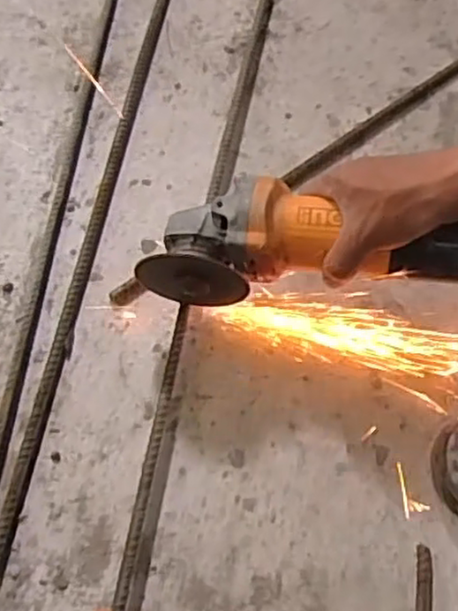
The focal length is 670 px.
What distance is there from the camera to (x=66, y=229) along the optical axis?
0.619 m

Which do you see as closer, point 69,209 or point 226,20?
point 69,209

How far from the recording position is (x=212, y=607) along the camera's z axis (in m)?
0.478

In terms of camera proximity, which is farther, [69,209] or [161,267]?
[69,209]

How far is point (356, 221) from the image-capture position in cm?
46.9

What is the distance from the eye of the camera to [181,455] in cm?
52.6

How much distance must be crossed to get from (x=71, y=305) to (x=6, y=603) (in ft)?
0.771

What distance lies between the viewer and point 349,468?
0.530m

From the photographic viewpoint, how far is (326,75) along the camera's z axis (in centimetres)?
72.3

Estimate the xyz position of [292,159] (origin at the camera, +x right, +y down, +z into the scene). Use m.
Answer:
(0.062, -0.144, 0.668)

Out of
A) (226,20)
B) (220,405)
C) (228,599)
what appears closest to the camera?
(228,599)

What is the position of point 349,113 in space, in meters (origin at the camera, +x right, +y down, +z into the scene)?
(0.122, -0.196, 0.695)

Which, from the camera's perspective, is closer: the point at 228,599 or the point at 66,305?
the point at 228,599

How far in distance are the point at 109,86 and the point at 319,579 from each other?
514 mm

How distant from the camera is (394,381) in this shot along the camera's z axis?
0.560 meters

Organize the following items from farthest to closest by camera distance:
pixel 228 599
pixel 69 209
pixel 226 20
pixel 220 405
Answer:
1. pixel 226 20
2. pixel 69 209
3. pixel 220 405
4. pixel 228 599

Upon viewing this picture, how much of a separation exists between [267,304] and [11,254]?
23.5 centimetres

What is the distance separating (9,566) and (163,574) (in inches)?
4.41

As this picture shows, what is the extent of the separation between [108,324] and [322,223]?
0.203 meters

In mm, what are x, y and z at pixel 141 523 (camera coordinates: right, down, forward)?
(-63, 157, 482)

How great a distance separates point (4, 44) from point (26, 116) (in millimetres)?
104

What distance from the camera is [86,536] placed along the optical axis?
0.495 meters

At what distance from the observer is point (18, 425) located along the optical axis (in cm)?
53.3
